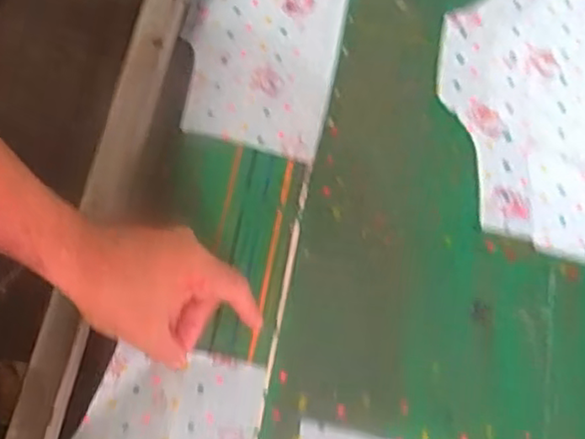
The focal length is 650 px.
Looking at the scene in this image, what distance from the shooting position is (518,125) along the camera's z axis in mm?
649

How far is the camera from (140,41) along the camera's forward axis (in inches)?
23.68

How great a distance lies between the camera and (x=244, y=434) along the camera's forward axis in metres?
0.506

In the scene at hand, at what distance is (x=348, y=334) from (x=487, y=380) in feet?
0.371

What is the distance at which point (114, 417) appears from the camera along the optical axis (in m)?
0.494

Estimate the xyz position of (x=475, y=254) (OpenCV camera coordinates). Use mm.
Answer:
(148, 29, 596)

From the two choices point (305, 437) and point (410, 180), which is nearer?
point (305, 437)

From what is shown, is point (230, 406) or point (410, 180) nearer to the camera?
point (230, 406)

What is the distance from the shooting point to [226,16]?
633 millimetres

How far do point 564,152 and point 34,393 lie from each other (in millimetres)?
507

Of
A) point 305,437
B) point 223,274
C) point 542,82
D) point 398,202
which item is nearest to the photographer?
point 223,274

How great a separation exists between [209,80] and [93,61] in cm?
124.5

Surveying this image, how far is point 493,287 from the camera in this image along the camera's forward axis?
58.7 centimetres

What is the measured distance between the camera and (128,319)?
445mm

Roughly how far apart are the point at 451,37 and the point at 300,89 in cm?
16.1

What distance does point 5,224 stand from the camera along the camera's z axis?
0.403 m

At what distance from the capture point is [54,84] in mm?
1737

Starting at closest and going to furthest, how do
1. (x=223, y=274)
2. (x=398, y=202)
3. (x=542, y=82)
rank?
(x=223, y=274) < (x=398, y=202) < (x=542, y=82)

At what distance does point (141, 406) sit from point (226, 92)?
29.0cm

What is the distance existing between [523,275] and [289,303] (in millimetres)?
201

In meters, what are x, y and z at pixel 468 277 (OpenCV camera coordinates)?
(0.140, 0.047, 0.585)

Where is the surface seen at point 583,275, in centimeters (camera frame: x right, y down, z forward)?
(23.6, 4.6, 61.2)

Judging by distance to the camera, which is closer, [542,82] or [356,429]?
[356,429]
